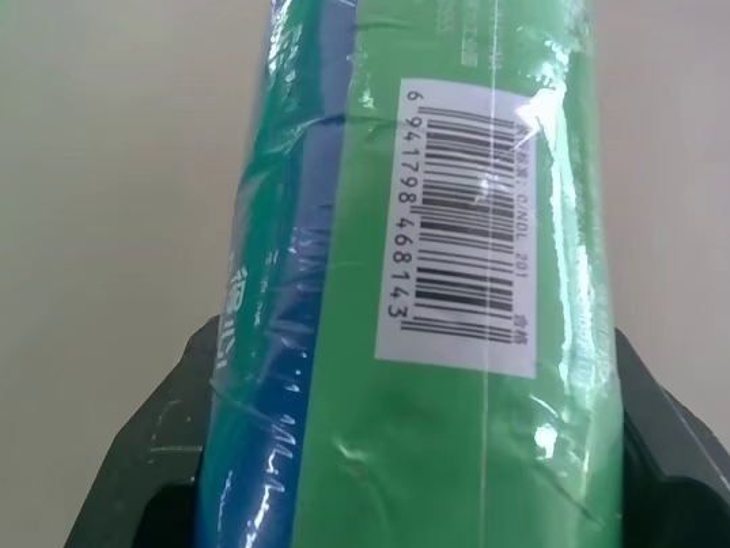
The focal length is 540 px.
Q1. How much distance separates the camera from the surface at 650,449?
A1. Looks like 6.2 cm.

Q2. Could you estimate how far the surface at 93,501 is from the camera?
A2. It's roughly 5.8 cm from the lens.

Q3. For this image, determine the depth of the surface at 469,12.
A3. Its depth is about 6.5 cm.

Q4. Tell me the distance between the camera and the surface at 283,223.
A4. That's 6.1 cm.

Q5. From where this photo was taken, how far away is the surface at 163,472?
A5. 5.9 cm from the camera.

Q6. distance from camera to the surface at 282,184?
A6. Estimated at 6.2 cm.

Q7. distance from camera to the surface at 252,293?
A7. It's about 6.1 cm away.

